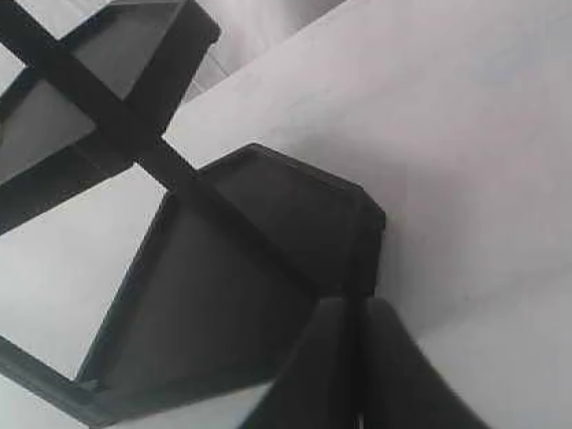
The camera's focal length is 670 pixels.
Input: Identify the one closer to the camera: the rack @ column 220, row 272 or point column 447, row 324.
Output: point column 447, row 324
Input: Which of these two is further from the camera: point column 435, row 69, point column 286, row 2?
Output: point column 286, row 2
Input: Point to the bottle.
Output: bottle not visible
Input: Depth of point column 189, row 385 from the viewer?
Output: 40.7 cm
